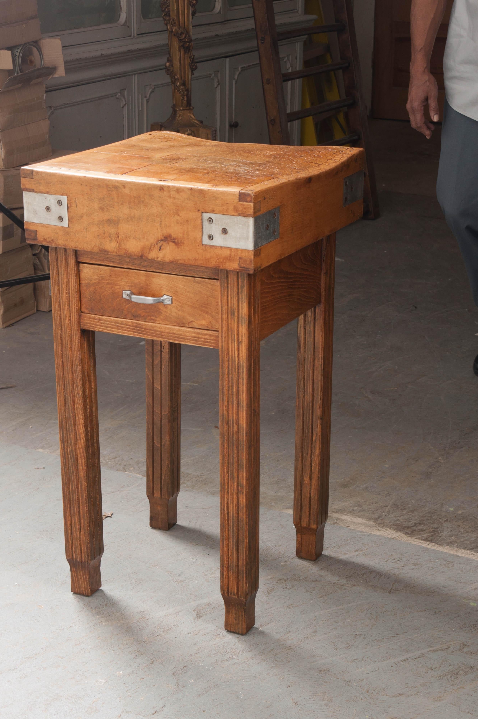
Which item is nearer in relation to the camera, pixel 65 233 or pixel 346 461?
pixel 65 233

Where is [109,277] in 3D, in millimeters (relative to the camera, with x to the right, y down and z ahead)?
(-223, -142, 1492)

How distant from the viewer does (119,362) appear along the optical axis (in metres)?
2.98

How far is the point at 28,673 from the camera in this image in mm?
1529

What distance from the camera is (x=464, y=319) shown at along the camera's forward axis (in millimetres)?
3408

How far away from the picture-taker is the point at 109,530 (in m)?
1.99

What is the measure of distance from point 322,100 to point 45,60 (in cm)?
342

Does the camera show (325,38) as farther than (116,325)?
Yes

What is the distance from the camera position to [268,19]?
4296 mm

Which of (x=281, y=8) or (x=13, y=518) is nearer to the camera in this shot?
(x=13, y=518)

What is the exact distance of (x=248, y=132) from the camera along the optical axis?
534 cm

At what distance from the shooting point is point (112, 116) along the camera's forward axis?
4176 millimetres

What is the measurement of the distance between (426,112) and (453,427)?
232 centimetres

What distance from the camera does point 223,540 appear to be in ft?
5.14

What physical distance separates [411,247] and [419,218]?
1.69 ft

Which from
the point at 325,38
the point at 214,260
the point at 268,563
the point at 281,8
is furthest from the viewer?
the point at 325,38

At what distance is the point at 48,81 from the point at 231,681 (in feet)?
9.49

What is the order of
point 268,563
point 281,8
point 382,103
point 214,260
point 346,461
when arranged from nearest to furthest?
1. point 214,260
2. point 268,563
3. point 346,461
4. point 281,8
5. point 382,103

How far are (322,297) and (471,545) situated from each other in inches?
27.7

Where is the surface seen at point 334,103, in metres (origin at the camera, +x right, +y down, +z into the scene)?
(0.52, -1.39, 4.70)

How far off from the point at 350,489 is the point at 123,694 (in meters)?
0.89

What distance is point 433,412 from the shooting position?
2.64 meters

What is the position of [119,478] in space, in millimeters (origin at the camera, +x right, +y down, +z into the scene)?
(-305, 306, 2218)
